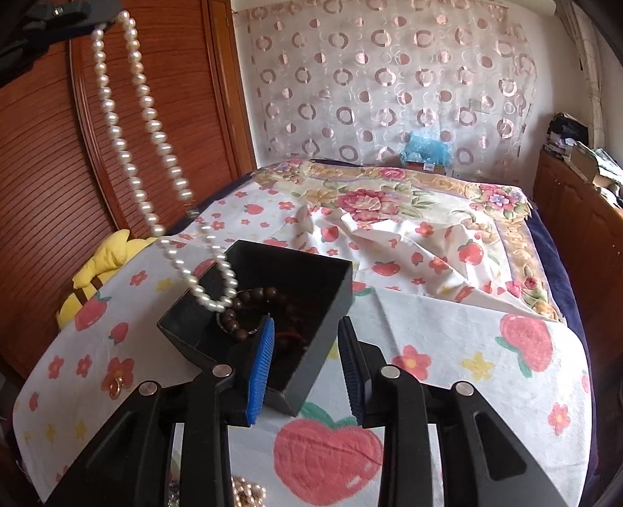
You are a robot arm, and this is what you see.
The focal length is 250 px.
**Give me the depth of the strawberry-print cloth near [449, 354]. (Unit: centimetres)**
about 18.6 centimetres

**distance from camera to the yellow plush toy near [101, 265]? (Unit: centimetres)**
about 46.0 centimetres

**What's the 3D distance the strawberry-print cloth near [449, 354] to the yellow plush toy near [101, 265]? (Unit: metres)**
about 0.709 metres

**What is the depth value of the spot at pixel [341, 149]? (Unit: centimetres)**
about 192.5 centimetres

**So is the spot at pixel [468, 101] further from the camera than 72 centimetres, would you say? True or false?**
true

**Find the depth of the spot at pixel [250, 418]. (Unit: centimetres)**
about 6.2 centimetres

